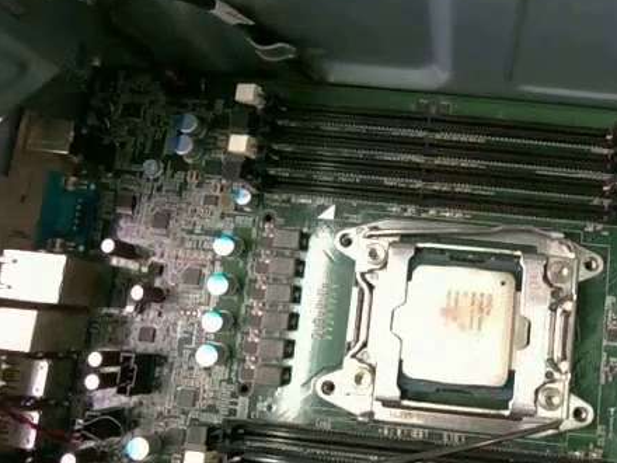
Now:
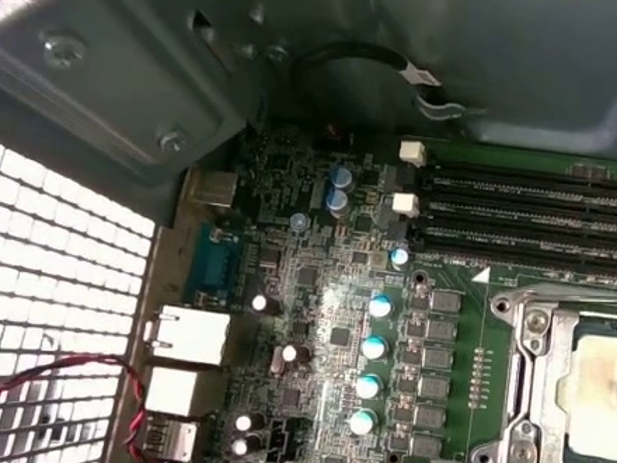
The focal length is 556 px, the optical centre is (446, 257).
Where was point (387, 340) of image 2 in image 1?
[237, 277]
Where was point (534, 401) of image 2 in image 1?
[372, 330]
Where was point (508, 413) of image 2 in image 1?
[348, 342]
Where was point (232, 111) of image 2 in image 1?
[35, 56]
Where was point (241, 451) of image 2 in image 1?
[93, 385]
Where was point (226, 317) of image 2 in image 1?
[63, 258]
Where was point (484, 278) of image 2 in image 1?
[329, 215]
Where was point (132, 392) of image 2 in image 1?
out of view
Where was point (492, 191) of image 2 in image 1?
[338, 130]
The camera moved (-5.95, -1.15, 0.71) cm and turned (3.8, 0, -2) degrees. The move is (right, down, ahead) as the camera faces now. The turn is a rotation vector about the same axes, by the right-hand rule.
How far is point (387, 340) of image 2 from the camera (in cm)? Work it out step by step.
In image 1: (237, 277)
Lens distortion: small
With the camera's turn undone = (237, 277) rotated by (-3.8, 0, 2) degrees = (235, 307)
Parallax in x = 235 − 387 = -152 px
Pixels from centre = 235 − 446 = -211 px
Depth = (focal length × move right − pixels from centre × move ahead) / parallax = (556 × (-5.95) − (-211) × 0.71) / (-152) = (-3308.2 − (-149.81)) / (-152) = -3158.39 / (-152) = 20.8 cm
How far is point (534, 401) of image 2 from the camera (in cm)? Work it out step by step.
In image 1: (372, 330)
Lens distortion: small
With the camera's turn undone = (372, 330) rotated by (-3.8, 0, 2) degrees = (368, 365)
Parallax in x = 368 − 534 = -166 px
Pixels from centre = 368 − 446 = -78 px
Depth = (focal length × move right − pixels from centre × move ahead) / parallax = (556 × (-5.95) − (-78) × 0.71) / (-166) = (-3308.2 − (-55.38)) / (-166) = -3252.82 / (-166) = 19.6 cm
